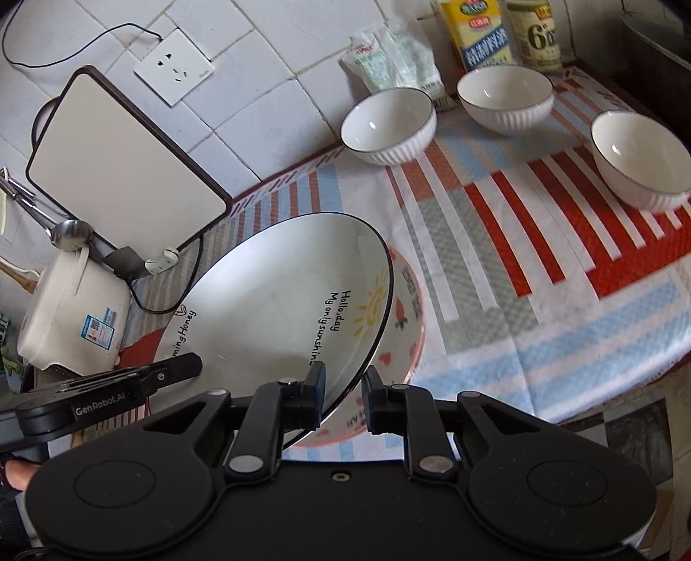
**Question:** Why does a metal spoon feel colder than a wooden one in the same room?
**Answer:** Metal conducts heat away from your hand faster than wood does.

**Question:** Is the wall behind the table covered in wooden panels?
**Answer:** No, the wall is covered in pale tiles.

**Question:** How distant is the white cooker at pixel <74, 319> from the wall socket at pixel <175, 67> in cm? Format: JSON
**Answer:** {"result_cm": 45.1}

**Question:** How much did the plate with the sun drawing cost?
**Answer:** I can't tell from the photo.

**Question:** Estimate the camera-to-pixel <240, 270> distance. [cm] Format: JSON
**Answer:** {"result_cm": 24.6}

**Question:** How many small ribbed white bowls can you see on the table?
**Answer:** Three bowls.

